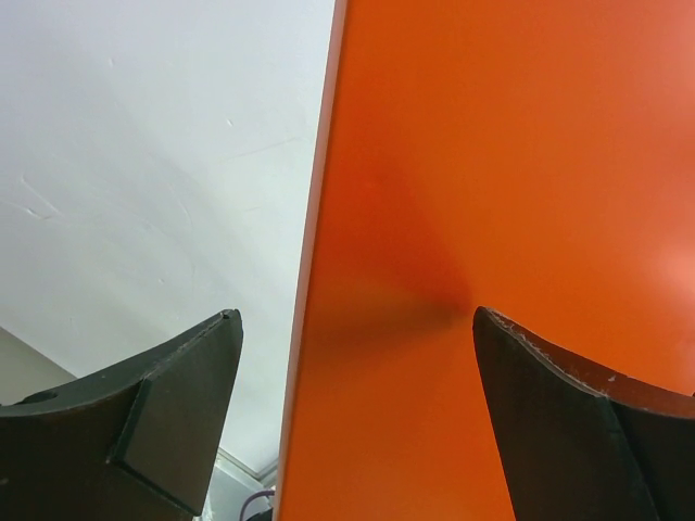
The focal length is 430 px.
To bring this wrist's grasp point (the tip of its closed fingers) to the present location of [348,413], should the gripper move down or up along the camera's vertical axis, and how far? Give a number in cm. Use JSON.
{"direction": "down", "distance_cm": 3.9}

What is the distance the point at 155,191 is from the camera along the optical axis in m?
0.59

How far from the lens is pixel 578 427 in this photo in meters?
0.08

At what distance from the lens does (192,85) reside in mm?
546

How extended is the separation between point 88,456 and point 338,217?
8.7 cm

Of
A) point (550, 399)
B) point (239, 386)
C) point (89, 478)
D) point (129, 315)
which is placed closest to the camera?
point (89, 478)

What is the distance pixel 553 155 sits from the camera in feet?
0.44

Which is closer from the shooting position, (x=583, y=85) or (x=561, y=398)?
(x=561, y=398)

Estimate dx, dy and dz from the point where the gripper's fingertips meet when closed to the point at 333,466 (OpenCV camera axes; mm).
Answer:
(-9, 64, 22)

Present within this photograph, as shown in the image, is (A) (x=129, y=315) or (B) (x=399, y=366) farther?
(A) (x=129, y=315)

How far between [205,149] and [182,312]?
26.6cm

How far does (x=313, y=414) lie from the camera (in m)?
0.16

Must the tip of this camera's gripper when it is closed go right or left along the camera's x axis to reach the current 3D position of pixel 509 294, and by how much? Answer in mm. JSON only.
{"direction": "right", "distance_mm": 55}

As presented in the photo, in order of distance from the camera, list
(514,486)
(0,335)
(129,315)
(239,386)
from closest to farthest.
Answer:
1. (514,486)
2. (0,335)
3. (129,315)
4. (239,386)

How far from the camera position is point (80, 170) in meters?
0.54

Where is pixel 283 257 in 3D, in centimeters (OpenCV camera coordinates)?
(-11.5, -0.6, 70.8)

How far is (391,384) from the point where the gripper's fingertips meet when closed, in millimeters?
31

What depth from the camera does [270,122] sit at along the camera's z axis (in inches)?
23.80

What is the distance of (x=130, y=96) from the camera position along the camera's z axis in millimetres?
525

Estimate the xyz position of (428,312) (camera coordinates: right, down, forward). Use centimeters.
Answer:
(2.6, 1.8, 14.8)

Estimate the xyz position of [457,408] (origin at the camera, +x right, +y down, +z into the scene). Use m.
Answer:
(0.041, 0.058, 0.167)

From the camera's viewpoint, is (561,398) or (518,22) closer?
(561,398)

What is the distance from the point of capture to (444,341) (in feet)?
0.50

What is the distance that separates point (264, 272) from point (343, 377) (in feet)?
1.88

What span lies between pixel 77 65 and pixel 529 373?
1.947 feet

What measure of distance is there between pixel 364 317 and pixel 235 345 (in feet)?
0.15

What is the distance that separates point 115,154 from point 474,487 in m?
0.56
